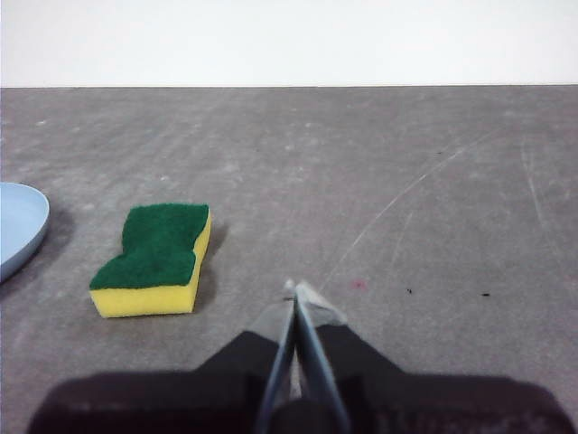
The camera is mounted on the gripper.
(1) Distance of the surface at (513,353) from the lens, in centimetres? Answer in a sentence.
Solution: The z-distance from the camera to the surface at (513,353) is 25.3 cm.
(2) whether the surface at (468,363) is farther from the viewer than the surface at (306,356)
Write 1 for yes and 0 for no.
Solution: 1
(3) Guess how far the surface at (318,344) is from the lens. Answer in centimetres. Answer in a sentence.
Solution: The distance from the camera to the surface at (318,344) comes out to 9.1 cm.
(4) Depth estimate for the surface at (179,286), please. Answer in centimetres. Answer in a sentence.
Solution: The surface at (179,286) appears at a camera distance of 27.6 cm.
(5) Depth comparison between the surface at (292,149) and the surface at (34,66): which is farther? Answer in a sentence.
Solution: Of the surface at (292,149) and the surface at (34,66), the more distant from the viewpoint is the surface at (34,66).
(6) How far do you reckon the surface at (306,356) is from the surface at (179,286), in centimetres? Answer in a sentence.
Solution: The surface at (306,356) and the surface at (179,286) sit about 19.1 cm from each other.
